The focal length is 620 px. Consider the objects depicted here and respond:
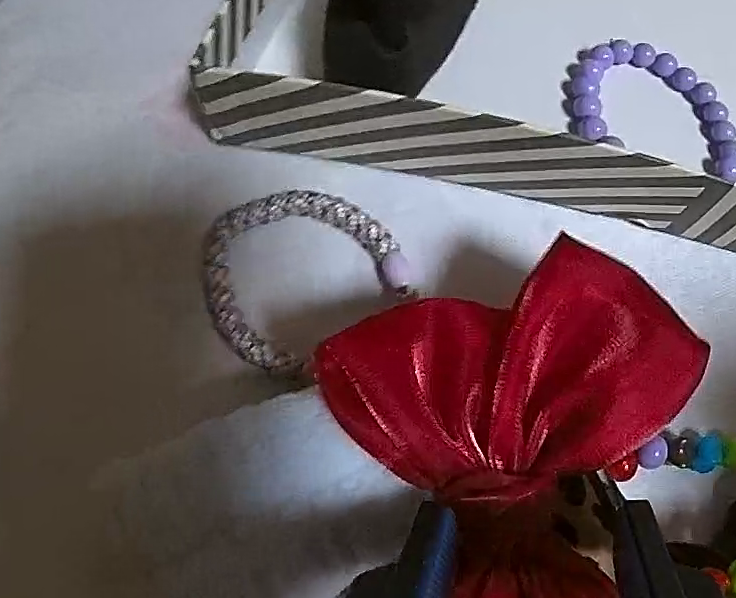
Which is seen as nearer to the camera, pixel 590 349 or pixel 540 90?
pixel 590 349

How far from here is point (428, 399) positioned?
12.1 centimetres

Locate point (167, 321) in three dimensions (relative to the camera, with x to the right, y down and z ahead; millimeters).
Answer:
(-58, 5, 171)

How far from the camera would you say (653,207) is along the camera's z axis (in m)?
0.165

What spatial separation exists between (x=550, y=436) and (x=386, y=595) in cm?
5.1

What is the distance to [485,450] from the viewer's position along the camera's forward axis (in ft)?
0.391

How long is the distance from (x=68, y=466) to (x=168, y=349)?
0.148 feet

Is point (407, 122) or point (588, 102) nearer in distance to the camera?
point (407, 122)

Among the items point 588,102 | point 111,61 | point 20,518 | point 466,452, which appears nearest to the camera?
point 466,452

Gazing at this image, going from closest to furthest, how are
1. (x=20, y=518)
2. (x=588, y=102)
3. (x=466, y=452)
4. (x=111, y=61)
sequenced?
(x=466, y=452) < (x=20, y=518) < (x=588, y=102) < (x=111, y=61)

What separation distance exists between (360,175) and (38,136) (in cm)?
12.5

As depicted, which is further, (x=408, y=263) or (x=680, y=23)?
(x=680, y=23)

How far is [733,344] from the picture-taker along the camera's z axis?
163 millimetres

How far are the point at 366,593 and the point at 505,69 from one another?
174 millimetres

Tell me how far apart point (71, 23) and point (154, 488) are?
0.662ft

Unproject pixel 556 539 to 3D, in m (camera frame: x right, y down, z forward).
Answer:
(0.038, 0.050, 0.116)

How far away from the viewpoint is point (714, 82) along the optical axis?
201 mm

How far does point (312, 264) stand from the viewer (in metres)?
0.176

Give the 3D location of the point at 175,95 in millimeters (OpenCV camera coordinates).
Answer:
(-71, -71, 202)

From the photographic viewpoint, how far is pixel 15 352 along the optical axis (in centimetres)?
17.0

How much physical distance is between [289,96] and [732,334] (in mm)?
149

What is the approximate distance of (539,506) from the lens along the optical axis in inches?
4.62

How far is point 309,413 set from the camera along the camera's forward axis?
0.128 meters
